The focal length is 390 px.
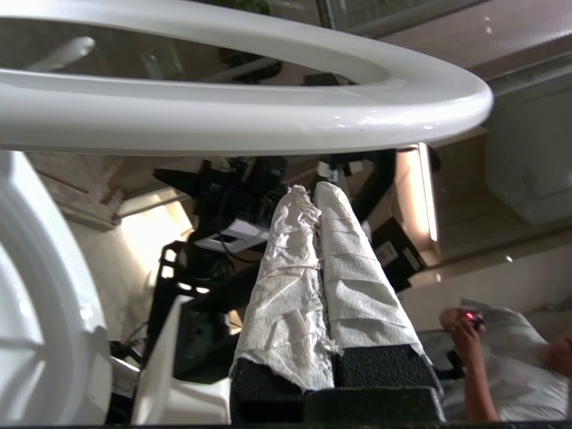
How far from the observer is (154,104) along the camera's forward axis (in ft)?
0.332

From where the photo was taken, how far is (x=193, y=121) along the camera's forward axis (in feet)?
0.343

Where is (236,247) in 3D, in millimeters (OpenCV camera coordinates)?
(-85, 57, 667)

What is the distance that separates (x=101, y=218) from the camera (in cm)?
109.9

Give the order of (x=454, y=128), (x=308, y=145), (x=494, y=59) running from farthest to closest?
(x=494, y=59) > (x=454, y=128) > (x=308, y=145)

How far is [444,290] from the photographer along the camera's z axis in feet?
5.692

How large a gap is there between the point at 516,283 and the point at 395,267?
0.964 metres

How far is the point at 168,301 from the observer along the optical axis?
650mm

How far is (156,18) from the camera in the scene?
0.314 metres

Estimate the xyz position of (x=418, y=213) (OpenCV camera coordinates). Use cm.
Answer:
(58.0, -0.6, 172.9)

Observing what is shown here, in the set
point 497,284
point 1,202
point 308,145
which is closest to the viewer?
point 308,145

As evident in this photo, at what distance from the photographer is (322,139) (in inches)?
4.86

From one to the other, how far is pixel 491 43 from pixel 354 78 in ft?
3.851

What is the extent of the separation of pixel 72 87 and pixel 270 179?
51.7 centimetres

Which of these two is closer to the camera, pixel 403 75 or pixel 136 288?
pixel 403 75

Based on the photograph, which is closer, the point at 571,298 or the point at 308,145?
the point at 308,145

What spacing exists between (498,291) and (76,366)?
5.818 feet

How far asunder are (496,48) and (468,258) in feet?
3.001

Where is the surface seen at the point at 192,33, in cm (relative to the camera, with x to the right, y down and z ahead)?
(-7.6, -14.8, 31.9)

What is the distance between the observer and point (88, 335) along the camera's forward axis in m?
0.433

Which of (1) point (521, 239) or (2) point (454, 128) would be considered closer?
(2) point (454, 128)

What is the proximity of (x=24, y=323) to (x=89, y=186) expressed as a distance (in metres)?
0.750

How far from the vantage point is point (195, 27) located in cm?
31.5
